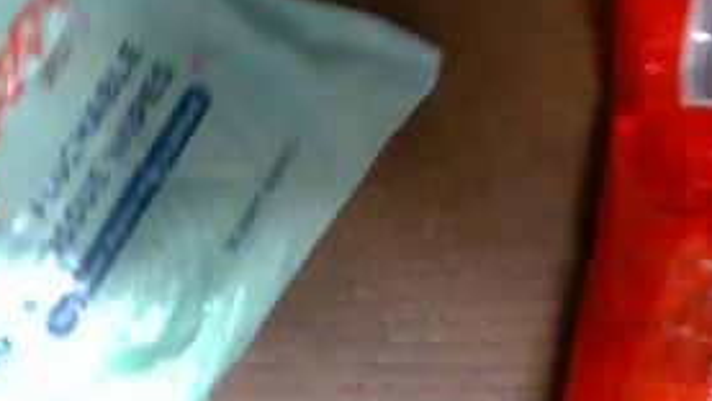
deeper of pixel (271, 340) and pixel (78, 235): pixel (271, 340)
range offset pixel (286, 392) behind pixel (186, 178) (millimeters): 27
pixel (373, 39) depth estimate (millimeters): 153
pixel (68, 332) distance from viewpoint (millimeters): 139
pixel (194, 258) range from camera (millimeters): 141
